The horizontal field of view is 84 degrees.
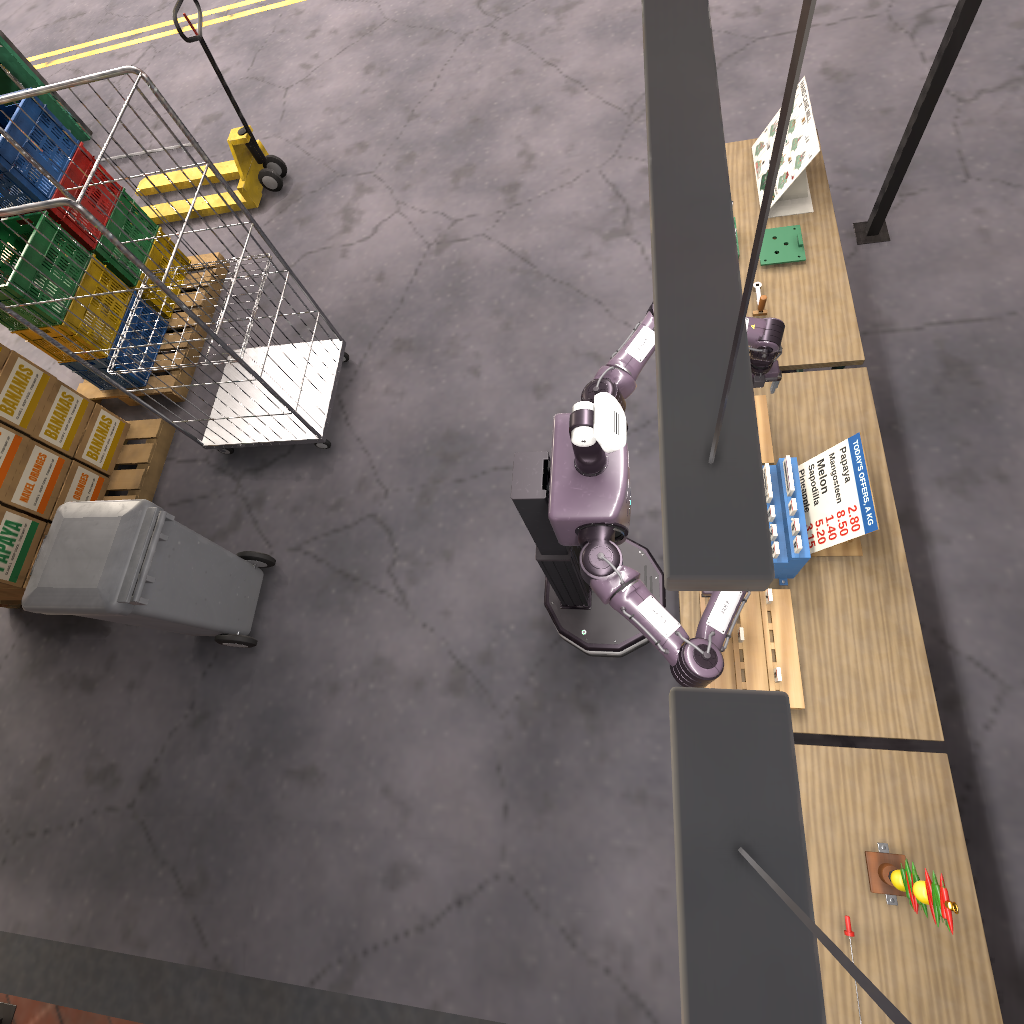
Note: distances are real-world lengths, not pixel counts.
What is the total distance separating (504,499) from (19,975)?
311.8 cm

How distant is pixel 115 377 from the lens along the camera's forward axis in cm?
365.4

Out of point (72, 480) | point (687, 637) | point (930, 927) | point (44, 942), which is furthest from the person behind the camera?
point (72, 480)

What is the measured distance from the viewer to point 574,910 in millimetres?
2211

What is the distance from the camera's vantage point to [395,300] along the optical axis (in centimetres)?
369.6

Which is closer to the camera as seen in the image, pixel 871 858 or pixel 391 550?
pixel 871 858

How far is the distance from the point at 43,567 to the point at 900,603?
10.213 feet

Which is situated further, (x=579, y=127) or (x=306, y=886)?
(x=579, y=127)

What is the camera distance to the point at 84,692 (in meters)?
3.08

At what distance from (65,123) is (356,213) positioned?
3.53 metres

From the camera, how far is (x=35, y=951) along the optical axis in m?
2.60

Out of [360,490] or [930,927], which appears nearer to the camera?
[930,927]

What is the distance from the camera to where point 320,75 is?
16.226ft

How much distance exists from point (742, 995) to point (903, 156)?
350.3 centimetres

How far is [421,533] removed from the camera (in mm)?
2996

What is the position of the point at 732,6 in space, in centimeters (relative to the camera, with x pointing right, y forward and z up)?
(159.1, 408.7, 364.8)

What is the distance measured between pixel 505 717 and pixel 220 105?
5880 mm

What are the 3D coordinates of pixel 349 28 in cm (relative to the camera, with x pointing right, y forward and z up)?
(-147.6, 514.3, 439.0)

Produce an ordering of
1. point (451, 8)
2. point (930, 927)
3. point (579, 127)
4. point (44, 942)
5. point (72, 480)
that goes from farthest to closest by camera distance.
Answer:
1. point (451, 8)
2. point (579, 127)
3. point (72, 480)
4. point (44, 942)
5. point (930, 927)

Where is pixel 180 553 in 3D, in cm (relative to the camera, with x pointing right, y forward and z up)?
(-147.6, 252.2, -18.5)

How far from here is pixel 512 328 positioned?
3.39 metres

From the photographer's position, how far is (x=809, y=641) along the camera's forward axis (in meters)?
1.67

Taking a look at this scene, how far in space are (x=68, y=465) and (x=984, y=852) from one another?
4.62m
